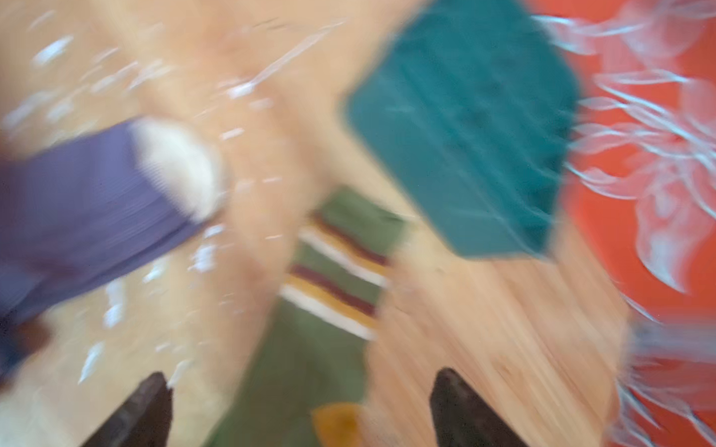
Distance from camera: which is greater, the surface at (121, 130) or the surface at (386, 262)? -> the surface at (386, 262)
Which is farther from the spot the photo was taken from, the surface at (587, 174) or the surface at (94, 188)? -> the surface at (587, 174)
For my depth test, please say which of the surface at (518, 356) and the surface at (316, 413) is the farther object. -> the surface at (518, 356)
